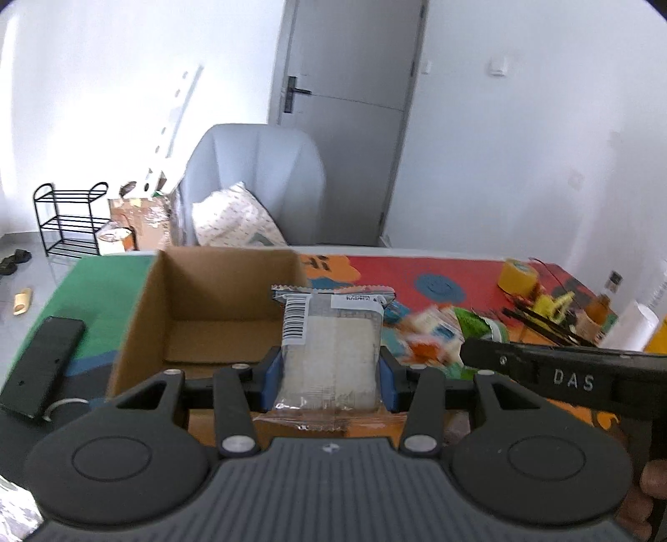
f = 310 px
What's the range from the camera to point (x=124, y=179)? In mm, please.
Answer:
Around 1508 mm.
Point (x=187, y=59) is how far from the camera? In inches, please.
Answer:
Around 52.3 in.
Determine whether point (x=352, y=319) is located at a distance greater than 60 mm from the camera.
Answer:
Yes.
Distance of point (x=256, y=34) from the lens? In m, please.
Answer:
Around 1.344 m.
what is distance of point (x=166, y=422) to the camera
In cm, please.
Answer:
Around 6.1 cm.
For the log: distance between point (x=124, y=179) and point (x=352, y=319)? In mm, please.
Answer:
Around 1949 mm.
